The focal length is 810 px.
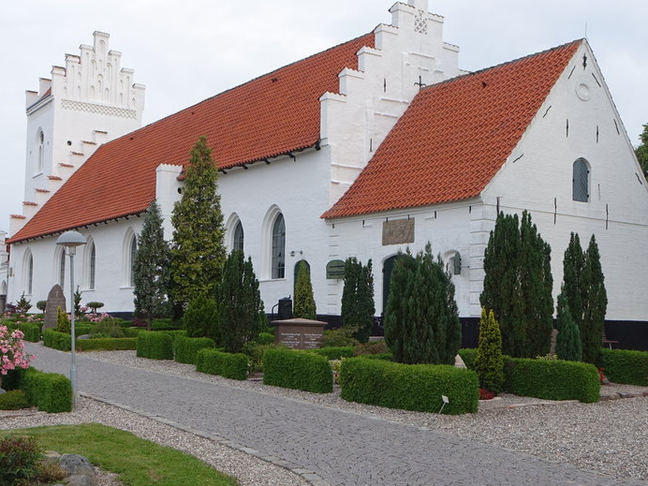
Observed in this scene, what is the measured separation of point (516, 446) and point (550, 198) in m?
11.1

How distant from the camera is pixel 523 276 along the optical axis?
1437cm

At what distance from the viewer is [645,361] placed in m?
15.6

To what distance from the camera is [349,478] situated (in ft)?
25.0

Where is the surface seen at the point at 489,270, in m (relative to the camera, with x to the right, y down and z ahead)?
(3.00, 0.49, 14.60)

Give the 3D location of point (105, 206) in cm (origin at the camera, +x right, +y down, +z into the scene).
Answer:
(-883, -147, 3285)

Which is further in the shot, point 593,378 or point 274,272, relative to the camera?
point 274,272

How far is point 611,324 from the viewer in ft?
67.8

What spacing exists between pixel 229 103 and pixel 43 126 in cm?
1674

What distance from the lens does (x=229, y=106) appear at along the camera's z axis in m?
31.1

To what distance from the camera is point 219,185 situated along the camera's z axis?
90.1 ft

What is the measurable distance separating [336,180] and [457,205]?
15.7 ft

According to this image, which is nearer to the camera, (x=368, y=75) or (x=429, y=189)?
(x=429, y=189)

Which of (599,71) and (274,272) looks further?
(274,272)

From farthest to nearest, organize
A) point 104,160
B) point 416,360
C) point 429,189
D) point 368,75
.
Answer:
point 104,160 → point 368,75 → point 429,189 → point 416,360

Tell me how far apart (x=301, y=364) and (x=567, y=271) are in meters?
5.55

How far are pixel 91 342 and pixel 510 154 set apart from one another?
40.1 ft

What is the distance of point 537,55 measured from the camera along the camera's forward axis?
21.2 meters

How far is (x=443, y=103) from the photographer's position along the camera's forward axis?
74.6ft

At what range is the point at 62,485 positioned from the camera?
6249 millimetres

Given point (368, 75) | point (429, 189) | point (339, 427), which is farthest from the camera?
point (368, 75)

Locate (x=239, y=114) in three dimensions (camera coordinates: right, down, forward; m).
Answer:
(-3.08, -4.67, 29.58)

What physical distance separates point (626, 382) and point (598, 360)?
2.32 ft
